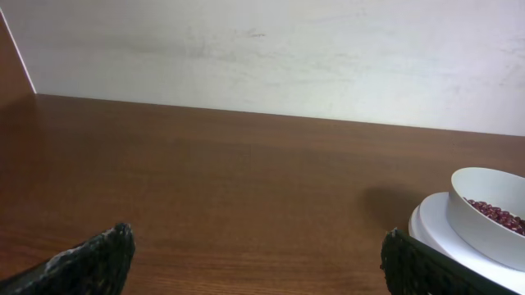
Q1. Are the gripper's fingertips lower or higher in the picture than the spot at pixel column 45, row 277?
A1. higher

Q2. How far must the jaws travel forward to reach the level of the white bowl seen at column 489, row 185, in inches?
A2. 7.4

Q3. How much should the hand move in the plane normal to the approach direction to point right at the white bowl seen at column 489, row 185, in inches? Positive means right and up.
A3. (10.5, -4.1)

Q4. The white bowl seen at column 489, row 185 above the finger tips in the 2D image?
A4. yes

